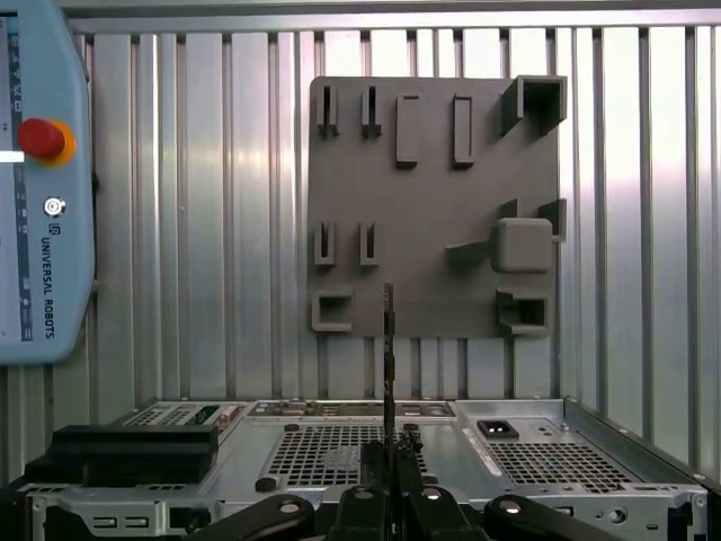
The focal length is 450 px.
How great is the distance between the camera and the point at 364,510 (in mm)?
104

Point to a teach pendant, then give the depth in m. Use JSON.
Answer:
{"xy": [38, 193], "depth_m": 0.346}

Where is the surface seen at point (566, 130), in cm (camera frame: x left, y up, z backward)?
(-17.5, 12.4, -37.5)

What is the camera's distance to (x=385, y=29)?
378mm

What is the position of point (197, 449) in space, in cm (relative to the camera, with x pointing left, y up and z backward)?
(8.7, -9.3, -23.9)

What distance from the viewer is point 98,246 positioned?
1.240ft

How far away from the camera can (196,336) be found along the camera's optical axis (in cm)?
37.8

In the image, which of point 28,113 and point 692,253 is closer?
point 28,113

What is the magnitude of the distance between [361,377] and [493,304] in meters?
0.126

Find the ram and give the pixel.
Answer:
[388, 339]

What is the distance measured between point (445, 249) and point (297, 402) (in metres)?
0.173

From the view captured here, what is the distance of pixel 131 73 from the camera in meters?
0.379

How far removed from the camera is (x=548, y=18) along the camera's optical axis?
0.376 metres

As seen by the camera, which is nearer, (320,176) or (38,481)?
(38,481)

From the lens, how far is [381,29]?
0.378m

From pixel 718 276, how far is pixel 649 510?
260mm

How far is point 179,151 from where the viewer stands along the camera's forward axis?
37.8cm

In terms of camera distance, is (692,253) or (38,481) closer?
(38,481)

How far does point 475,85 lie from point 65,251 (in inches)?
13.99
